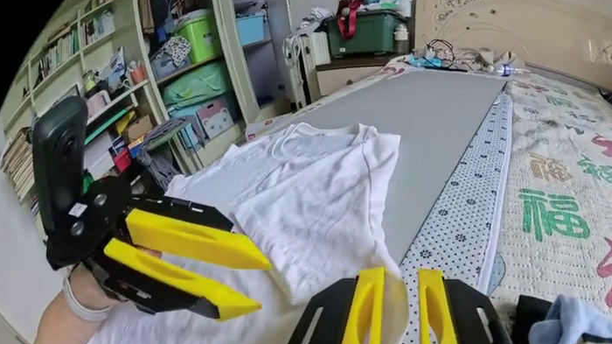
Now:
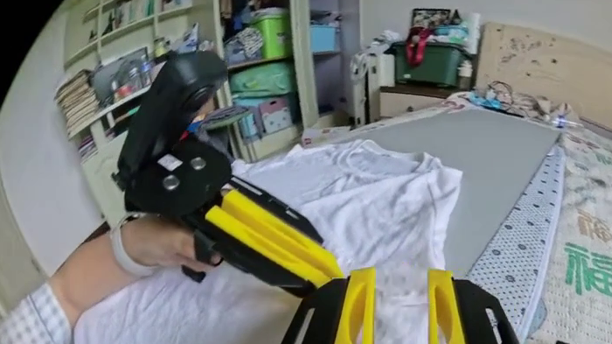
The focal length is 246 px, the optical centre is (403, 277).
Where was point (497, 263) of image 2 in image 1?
[445, 223]
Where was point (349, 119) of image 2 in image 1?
[291, 105]
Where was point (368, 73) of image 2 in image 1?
[302, 55]
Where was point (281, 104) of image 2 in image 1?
[218, 106]
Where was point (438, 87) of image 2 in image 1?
[376, 55]
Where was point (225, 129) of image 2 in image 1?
[166, 146]
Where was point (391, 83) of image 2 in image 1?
[326, 60]
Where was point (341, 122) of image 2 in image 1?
[283, 110]
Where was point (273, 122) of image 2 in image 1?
[214, 126]
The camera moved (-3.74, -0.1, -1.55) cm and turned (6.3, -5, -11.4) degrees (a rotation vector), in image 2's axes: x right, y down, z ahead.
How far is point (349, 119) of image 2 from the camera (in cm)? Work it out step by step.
In image 1: (291, 105)
Lens distortion: too large to triangulate
Estimated depth ≈ 248.6 cm
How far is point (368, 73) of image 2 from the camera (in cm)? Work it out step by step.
In image 1: (302, 55)
Lens distortion: too large to triangulate
Estimated depth ≈ 162.4 cm
